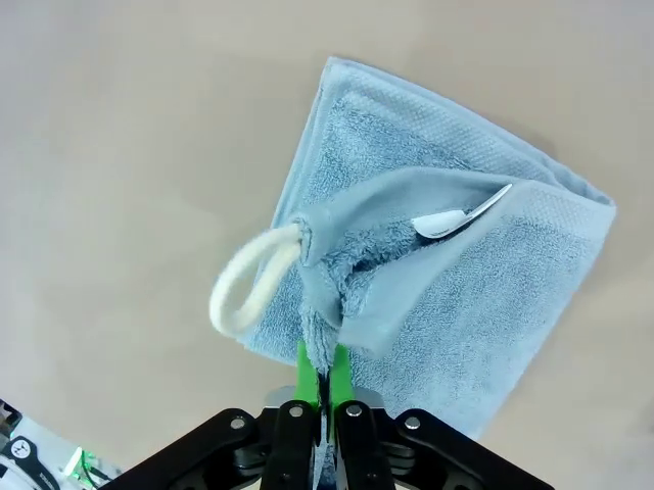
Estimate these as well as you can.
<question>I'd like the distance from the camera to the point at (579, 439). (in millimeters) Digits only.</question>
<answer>252</answer>
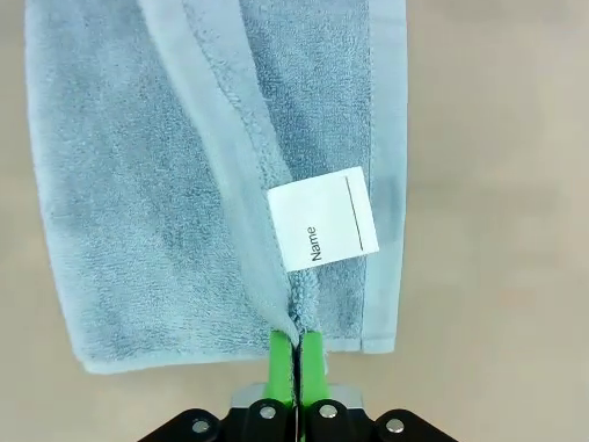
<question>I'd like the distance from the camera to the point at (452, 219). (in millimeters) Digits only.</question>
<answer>197</answer>
